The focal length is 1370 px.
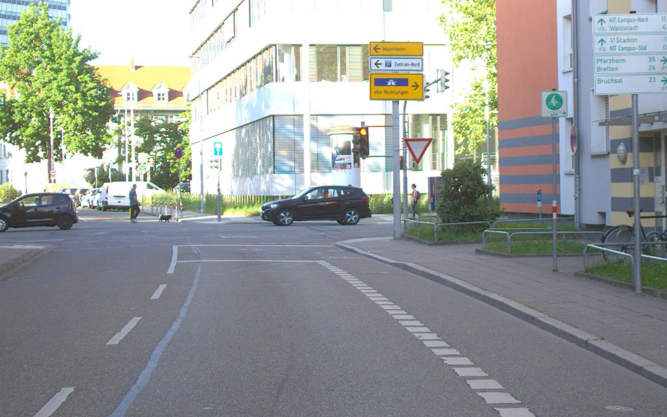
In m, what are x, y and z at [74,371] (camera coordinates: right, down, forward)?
(-2.16, 1.35, 11.45)

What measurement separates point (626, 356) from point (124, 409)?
187 inches

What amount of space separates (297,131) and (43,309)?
5491 centimetres

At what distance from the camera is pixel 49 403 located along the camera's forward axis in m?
9.76

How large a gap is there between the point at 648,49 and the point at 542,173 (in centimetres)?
2364

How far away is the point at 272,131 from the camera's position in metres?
77.6

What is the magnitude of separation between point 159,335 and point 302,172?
194 feet

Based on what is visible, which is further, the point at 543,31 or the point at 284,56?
the point at 284,56

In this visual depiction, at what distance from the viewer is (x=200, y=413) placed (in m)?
9.06

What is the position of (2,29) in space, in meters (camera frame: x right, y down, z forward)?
(-14.66, -7.89, 60.77)

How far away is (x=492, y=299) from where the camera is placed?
61.3ft

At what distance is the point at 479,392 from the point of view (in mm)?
10068

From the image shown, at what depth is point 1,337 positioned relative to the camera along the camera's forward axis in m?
14.9

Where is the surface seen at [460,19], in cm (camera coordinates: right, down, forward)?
(607, -896, 6573)

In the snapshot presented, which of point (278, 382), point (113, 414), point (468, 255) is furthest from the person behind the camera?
point (468, 255)

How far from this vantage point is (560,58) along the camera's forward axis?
39073 mm

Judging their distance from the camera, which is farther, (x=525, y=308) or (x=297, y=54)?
(x=297, y=54)

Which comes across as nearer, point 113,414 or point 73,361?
point 113,414

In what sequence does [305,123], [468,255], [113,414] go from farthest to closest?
[305,123]
[468,255]
[113,414]

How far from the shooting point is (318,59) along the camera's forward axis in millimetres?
69115

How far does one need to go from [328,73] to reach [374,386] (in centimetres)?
6377

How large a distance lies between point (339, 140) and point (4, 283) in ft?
161

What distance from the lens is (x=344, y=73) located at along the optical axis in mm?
78079
